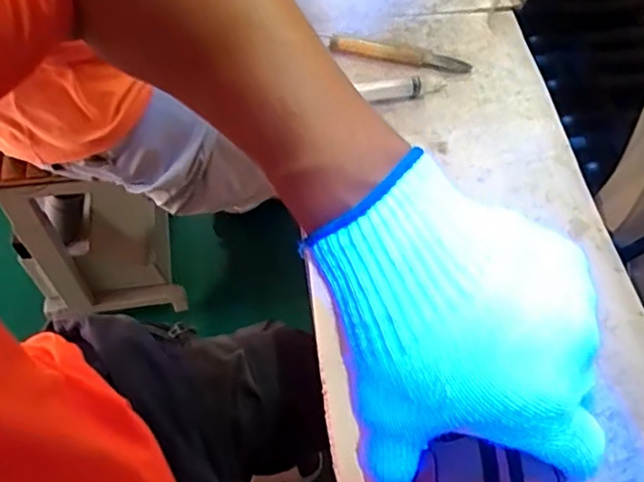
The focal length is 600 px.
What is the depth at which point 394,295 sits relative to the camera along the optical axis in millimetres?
233

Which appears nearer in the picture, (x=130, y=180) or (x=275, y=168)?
(x=275, y=168)

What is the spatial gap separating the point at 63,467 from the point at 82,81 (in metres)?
0.556

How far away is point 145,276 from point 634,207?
96.3cm

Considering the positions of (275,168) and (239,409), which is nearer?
(275,168)

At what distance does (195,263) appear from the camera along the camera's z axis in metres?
1.415

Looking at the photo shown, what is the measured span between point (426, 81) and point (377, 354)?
0.521 meters

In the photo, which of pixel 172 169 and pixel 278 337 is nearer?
pixel 278 337

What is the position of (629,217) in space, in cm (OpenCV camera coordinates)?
(29.8, -2.2, 58.1)

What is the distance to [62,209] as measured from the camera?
3.514ft

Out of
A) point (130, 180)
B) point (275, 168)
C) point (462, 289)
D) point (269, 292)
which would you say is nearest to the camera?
point (462, 289)

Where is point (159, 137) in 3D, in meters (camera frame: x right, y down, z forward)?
(-0.233, -0.148, 0.859)

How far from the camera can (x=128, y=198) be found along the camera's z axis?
1245 mm

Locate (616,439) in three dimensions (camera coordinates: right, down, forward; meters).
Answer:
(0.241, 0.163, 0.492)

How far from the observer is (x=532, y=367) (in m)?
0.217

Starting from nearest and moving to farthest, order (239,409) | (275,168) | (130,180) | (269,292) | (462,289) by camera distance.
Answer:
1. (462,289)
2. (275,168)
3. (239,409)
4. (130,180)
5. (269,292)

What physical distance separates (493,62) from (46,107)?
0.576 m

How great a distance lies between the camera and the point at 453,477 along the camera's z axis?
0.248 metres

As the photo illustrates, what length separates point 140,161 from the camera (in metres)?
0.870

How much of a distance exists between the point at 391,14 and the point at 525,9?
0.676 ft

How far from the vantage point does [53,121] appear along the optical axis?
2.627 ft

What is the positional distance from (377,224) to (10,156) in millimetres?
793

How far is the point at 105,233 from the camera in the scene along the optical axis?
1229 mm
